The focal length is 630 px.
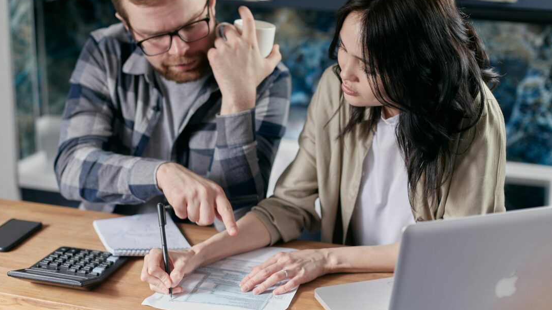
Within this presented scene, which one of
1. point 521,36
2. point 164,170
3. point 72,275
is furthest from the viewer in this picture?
point 521,36

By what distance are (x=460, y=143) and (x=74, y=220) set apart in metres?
0.89

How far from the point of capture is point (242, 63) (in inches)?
62.8

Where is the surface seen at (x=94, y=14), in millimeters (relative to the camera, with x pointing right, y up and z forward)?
(-842, 653, 2910)

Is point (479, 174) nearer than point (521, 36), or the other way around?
point (479, 174)

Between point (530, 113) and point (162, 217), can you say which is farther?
point (530, 113)

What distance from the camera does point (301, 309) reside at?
45.0 inches

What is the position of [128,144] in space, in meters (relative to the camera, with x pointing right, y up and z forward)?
(-0.41, 0.03, 1.76)

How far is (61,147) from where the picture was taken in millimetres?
1661

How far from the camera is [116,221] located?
1467mm

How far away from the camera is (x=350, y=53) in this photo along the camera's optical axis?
1.27 m

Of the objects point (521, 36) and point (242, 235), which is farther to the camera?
point (521, 36)

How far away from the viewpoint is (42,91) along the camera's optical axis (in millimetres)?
3050

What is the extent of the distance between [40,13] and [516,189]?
7.42 ft

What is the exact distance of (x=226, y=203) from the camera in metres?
1.32

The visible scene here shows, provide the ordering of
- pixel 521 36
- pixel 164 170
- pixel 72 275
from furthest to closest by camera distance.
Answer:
pixel 521 36, pixel 164 170, pixel 72 275

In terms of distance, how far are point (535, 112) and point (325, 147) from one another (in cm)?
142

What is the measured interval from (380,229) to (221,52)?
589mm

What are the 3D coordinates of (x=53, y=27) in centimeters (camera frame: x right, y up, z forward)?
(-105, 61, 297)

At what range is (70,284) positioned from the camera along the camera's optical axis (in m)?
1.15

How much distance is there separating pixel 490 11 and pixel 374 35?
1136 millimetres

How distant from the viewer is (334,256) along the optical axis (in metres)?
1.30

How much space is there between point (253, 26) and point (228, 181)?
0.40 m
